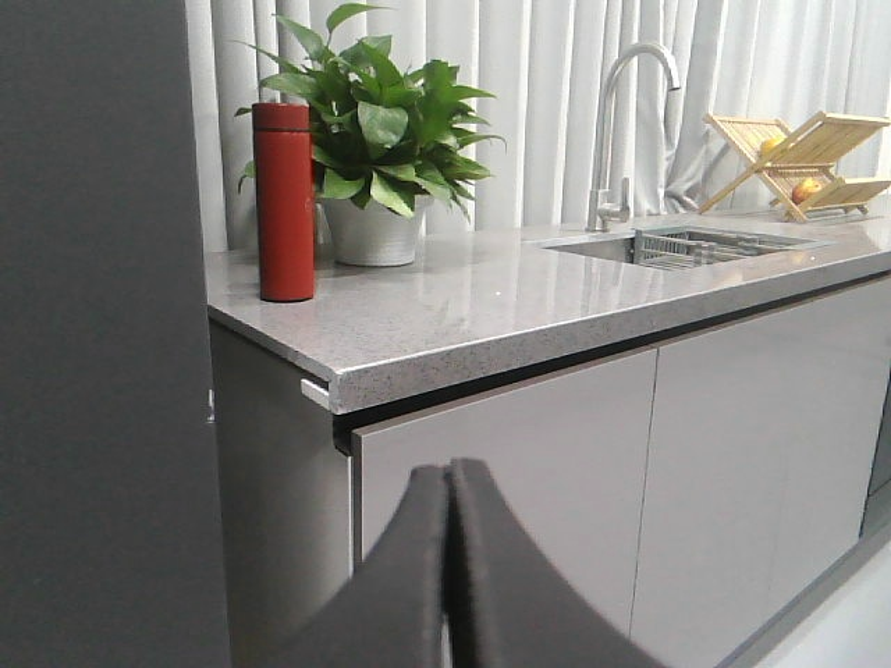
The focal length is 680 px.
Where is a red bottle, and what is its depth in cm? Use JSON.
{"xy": [286, 202], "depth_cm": 85.7}
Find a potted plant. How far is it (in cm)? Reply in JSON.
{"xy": [373, 139], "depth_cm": 101.9}
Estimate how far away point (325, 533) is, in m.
0.724
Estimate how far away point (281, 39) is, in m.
1.194
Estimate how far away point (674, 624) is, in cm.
116.6
